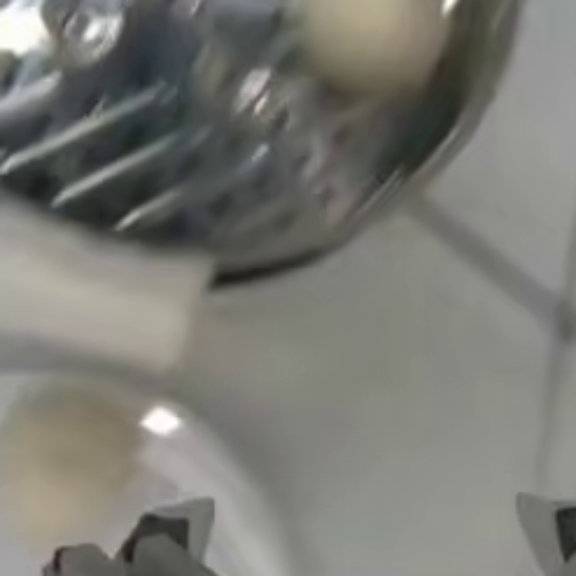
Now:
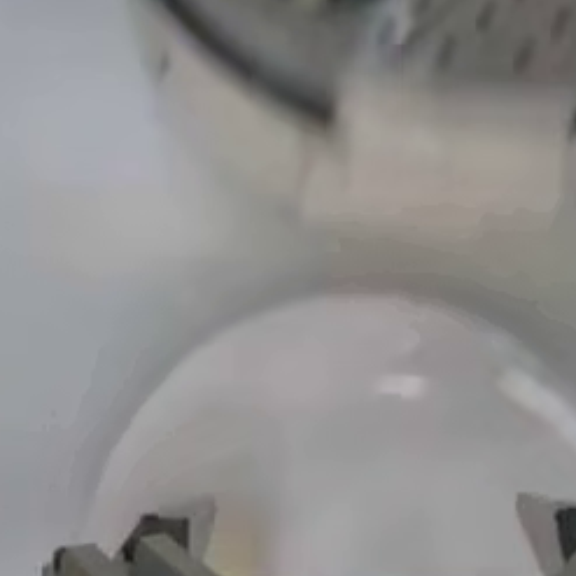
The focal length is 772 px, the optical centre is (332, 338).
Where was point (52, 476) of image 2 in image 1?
out of view
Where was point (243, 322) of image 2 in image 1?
out of view
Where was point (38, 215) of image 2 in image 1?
out of view
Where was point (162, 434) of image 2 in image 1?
out of view
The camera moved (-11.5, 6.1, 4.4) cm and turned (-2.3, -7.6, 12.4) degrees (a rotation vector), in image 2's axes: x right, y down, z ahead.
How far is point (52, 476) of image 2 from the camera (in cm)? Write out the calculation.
Same point in image 1: out of view, so can't triangulate
Estimated depth ≈ 42.1 cm
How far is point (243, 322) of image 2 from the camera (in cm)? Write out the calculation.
Same point in image 1: out of view, so can't triangulate
Estimated depth ≈ 44.4 cm
